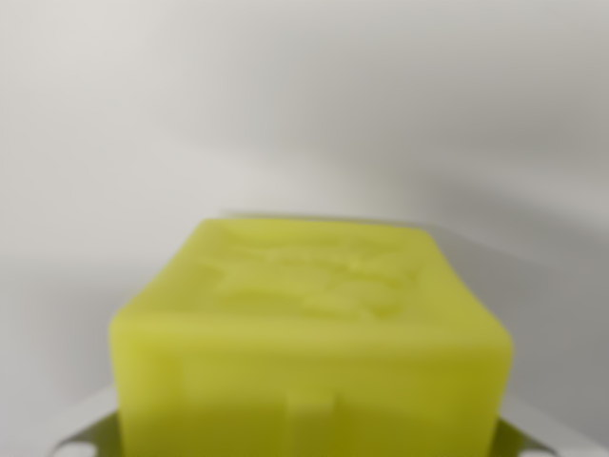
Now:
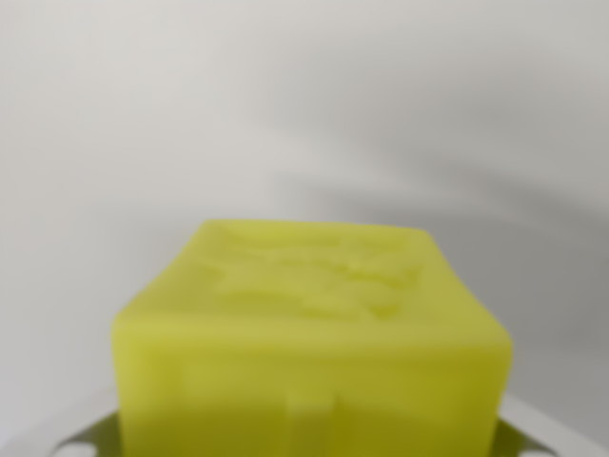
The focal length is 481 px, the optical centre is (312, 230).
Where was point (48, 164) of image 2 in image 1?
out of view
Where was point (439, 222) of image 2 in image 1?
[505, 286]
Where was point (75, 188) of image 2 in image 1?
out of view
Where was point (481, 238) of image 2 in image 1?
[569, 310]
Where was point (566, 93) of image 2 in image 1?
out of view
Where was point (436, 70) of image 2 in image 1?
[510, 56]
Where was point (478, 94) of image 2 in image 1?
[574, 94]
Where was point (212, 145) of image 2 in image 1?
[159, 173]
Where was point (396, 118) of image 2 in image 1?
[444, 131]
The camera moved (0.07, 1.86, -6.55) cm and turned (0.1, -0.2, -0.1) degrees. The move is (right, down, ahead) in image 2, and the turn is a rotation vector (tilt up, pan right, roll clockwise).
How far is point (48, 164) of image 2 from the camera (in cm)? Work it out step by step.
In image 1: out of view, so can't triangulate
Depth ≈ 18.7 cm
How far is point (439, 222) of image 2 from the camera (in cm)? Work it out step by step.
In image 1: (505, 286)
Lens distortion: small
Without the rotation = (505, 286) rotated by (-0.1, 0.2, 0.1) degrees = (507, 287)
Parallax in x = 507 - 439 = 68 px
Pixels from centre = 507 - 312 = 195 px
Depth = (focal length × move right - pixels from centre × move ahead) / parallax = (481 × 0.07 - 195 × (-6.55)) / 68 = (33.67 - (-1277.25)) / 68 = 1310.92 / 68 = 19.3 cm
